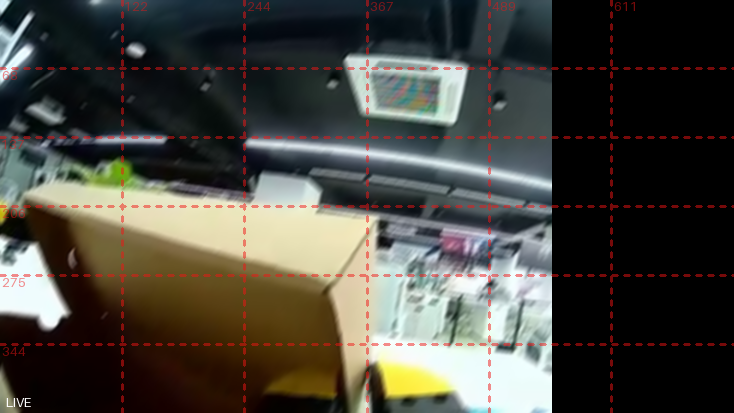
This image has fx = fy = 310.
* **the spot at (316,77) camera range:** 9.8 ft
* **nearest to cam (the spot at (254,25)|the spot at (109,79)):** the spot at (254,25)
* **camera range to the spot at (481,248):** 9.3 ft
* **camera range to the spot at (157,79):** 11.5 ft
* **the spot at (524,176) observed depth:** 11.0 ft
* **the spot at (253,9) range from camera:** 7.5 ft
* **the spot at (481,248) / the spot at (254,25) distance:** 10.7 ft
